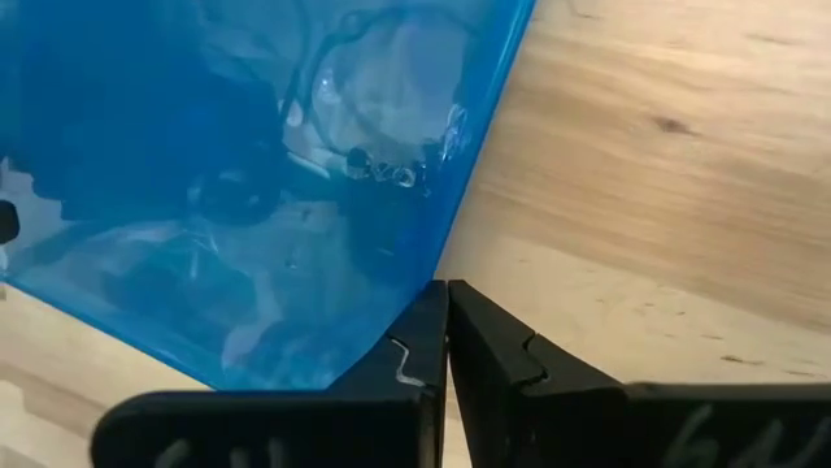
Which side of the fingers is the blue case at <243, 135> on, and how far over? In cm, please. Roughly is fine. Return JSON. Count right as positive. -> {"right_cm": -6}
